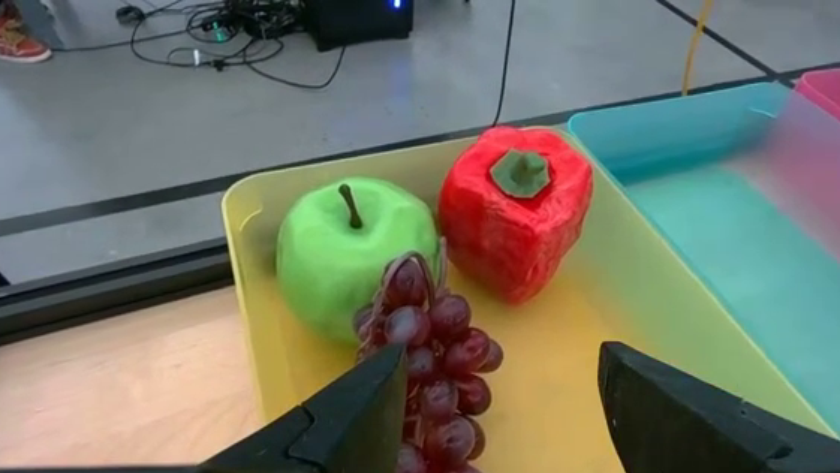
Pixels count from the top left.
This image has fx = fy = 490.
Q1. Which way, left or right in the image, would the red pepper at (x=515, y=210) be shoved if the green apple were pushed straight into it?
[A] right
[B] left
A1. A

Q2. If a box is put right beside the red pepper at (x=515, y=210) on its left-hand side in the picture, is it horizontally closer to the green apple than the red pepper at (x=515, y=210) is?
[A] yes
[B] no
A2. A

